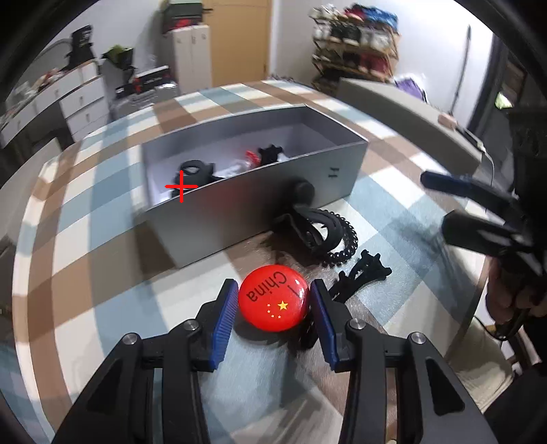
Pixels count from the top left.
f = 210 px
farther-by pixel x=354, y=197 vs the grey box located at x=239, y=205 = 7 centimetres
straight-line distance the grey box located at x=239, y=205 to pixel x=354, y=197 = 13 centimetres
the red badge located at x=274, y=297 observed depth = 11 centimetres
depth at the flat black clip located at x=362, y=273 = 15 centimetres
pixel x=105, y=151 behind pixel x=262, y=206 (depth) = 11 centimetres
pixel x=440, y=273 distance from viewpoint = 15 centimetres
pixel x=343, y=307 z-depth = 9 centimetres
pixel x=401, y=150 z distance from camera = 29 centimetres
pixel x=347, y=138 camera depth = 18 centimetres
